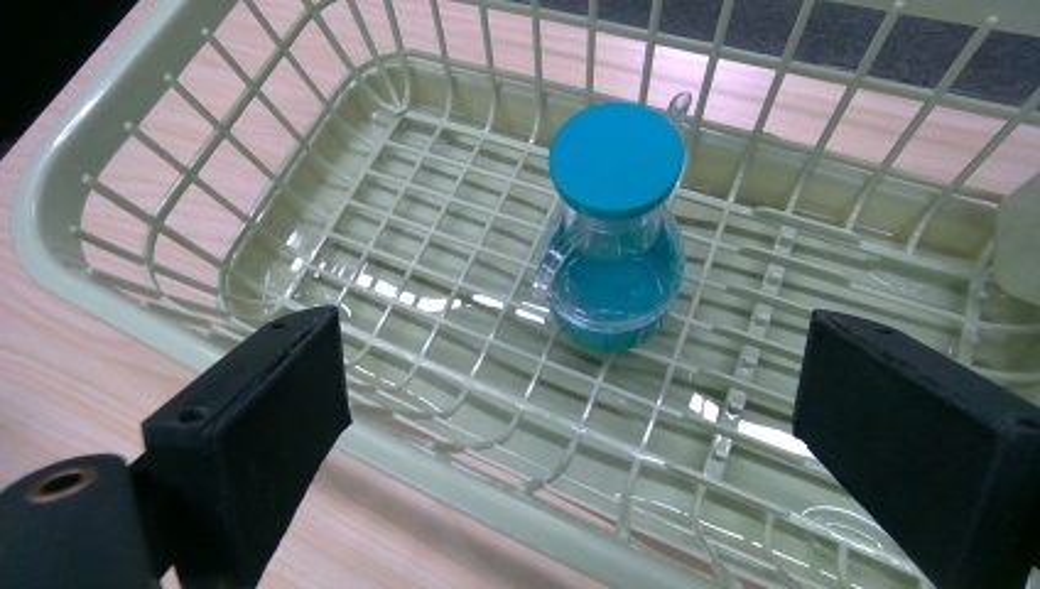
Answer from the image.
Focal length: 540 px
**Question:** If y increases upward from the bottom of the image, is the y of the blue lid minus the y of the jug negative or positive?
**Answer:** Positive

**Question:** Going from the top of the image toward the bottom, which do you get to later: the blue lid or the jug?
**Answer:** The jug

